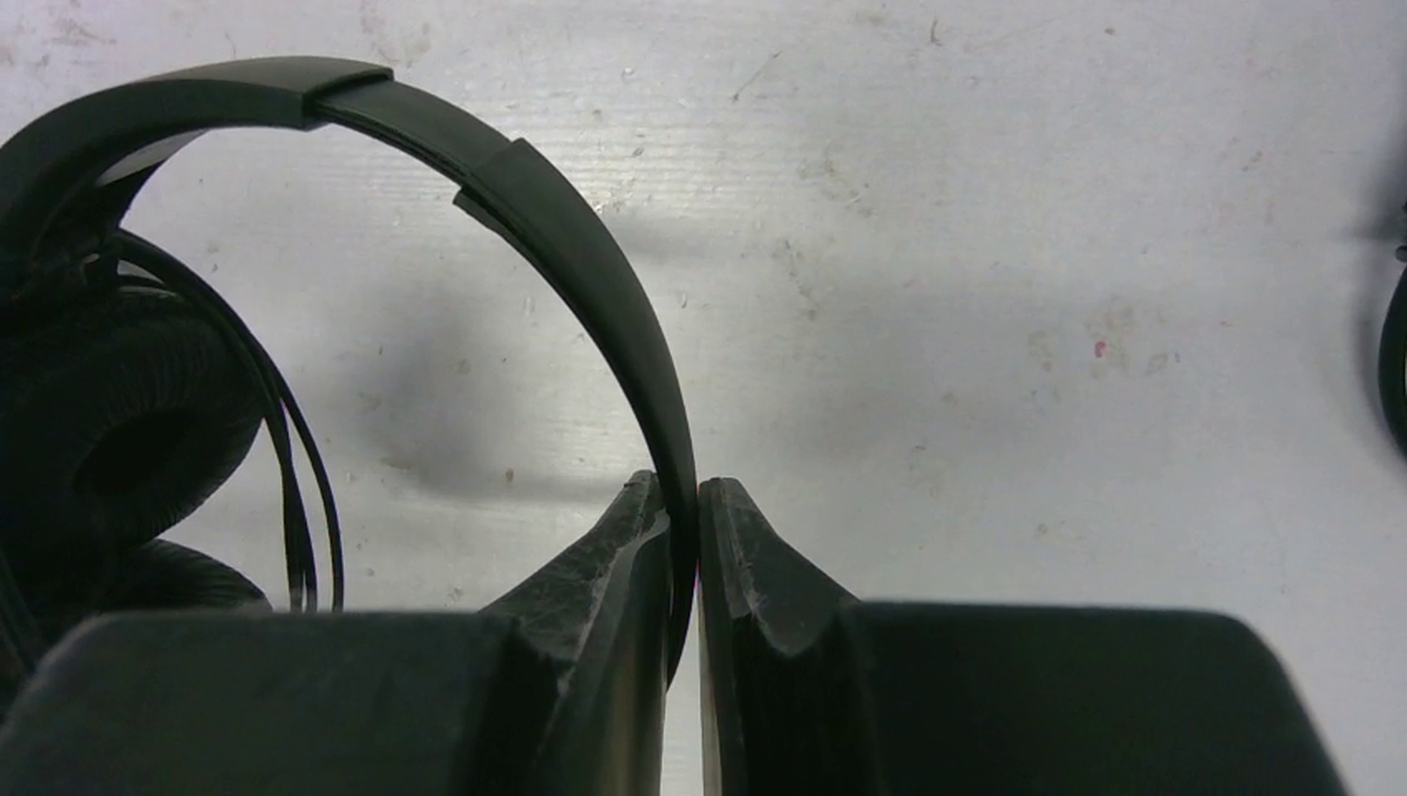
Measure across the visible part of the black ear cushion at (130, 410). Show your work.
Real size ≈ 5.2 cm
Opposite edges: (130, 292), (130, 548)
Size in pixels = 548 - 292 = 256 px
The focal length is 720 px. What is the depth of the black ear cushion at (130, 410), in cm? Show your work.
Depth = focal length · real size / size in pixels = 720 · 5.2 / 256 = 14.6 cm
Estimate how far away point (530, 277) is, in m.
0.249
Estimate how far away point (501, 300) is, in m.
0.251
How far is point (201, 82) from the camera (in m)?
0.097
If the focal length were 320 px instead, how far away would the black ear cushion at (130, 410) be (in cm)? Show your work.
Depth = focal length · real size / size in pixels = 320 · 5.2 / 256 = 6.5 cm
